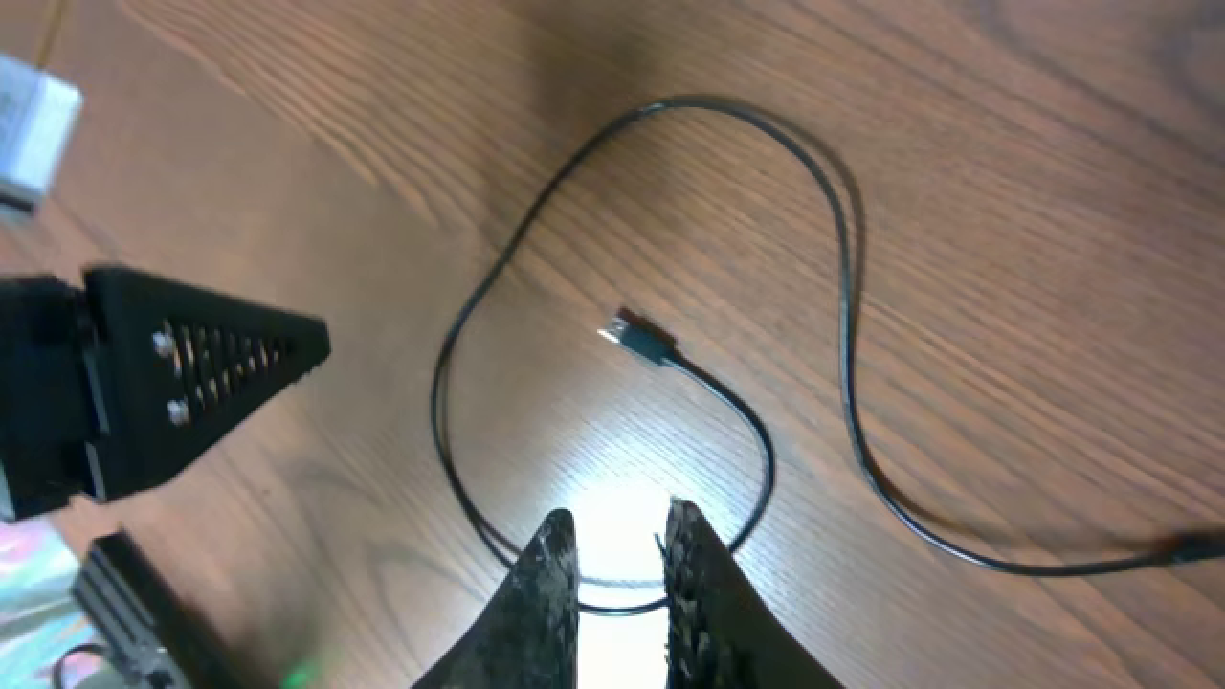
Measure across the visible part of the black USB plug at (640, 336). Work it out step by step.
True size: about 4.2 cm
Opposite edges: (611, 321), (675, 355)
Size in the image = sqrt((675 - 611)^2 + (355 - 321)^2) = 72 px
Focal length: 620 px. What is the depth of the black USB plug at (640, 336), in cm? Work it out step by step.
Depth = focal length * true size / size in the image = 620 * 4.2 / 72 = 36.2 cm
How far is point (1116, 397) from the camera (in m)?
0.265
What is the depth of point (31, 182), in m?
0.182
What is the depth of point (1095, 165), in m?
0.269
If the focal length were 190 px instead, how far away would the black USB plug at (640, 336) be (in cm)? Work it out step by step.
Depth = focal length * true size / size in the image = 190 * 4.2 / 72 = 11.1 cm
